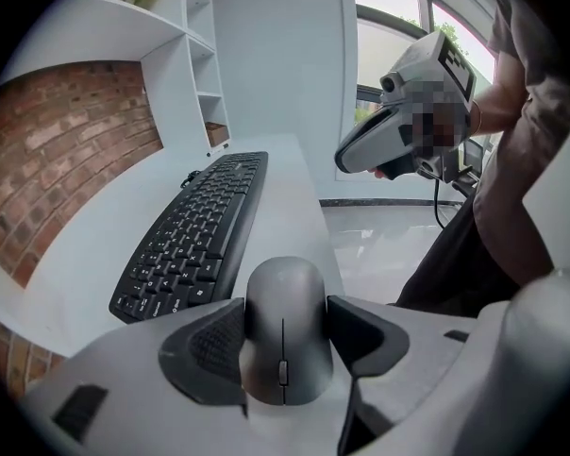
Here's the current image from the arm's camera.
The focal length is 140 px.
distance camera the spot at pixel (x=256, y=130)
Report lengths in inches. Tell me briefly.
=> Estimated at 33.4 inches.
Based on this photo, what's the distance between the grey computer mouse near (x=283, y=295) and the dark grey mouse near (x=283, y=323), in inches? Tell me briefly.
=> ~0.7 inches
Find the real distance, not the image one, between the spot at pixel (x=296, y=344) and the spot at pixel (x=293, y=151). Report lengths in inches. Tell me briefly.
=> 19.8 inches or so.
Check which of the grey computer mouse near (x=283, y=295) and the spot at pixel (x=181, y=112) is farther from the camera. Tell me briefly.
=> Farther: the spot at pixel (x=181, y=112)
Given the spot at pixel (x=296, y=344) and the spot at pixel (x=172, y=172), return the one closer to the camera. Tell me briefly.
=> The spot at pixel (x=296, y=344) is closest.
